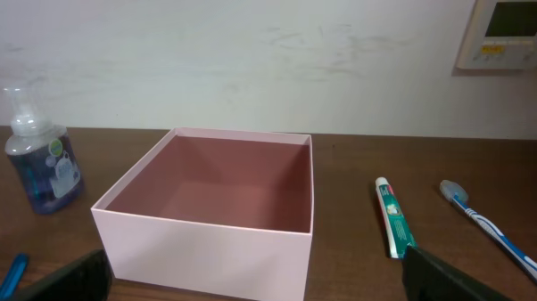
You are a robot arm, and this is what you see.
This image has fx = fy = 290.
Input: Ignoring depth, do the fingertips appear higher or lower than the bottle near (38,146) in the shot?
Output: lower
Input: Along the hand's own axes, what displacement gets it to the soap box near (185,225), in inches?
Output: left 2.1 inches, then down 3.0 inches, then forward 4.7 inches
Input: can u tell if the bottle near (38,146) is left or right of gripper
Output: left
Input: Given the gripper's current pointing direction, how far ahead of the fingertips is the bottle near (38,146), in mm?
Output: 260 millimetres
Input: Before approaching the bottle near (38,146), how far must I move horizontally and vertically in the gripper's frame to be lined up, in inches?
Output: left 10.4 inches, then down 2.5 inches
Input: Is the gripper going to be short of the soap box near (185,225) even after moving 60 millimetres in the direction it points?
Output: yep
